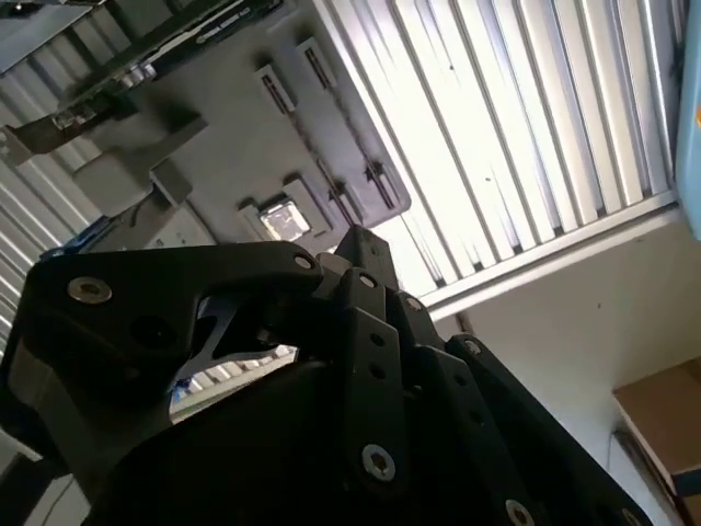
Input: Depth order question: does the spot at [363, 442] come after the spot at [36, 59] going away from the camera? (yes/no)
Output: no
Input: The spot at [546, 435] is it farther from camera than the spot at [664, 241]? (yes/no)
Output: no
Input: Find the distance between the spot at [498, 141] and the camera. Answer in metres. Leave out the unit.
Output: 0.359
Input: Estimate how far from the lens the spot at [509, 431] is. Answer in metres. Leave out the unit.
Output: 0.094
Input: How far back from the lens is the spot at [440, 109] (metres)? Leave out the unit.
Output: 0.345
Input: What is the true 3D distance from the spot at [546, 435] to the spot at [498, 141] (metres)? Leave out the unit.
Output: 0.314
